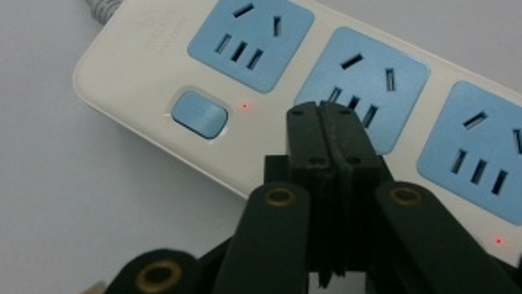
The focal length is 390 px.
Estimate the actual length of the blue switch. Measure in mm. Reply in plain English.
End to end, the blue switch spans about 19 millimetres.

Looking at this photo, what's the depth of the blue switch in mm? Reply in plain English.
The camera's distance to the blue switch comes out to 126 millimetres.

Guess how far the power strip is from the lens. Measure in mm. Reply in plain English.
Measured from the camera, the power strip is 125 millimetres away.

